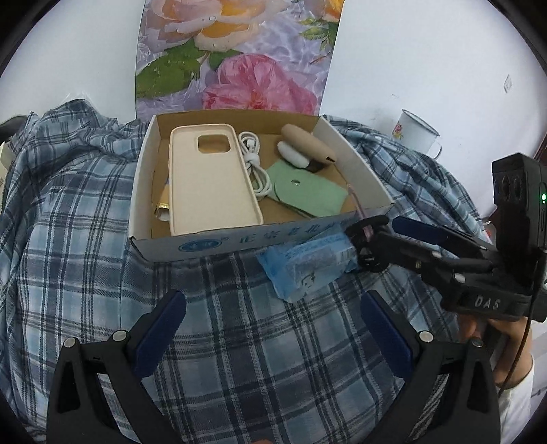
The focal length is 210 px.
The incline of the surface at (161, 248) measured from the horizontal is 87°.
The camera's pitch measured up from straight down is 40°.
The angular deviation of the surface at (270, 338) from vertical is 90°.
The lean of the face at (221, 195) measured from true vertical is 85°.
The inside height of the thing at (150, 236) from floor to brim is 0.04 meters.
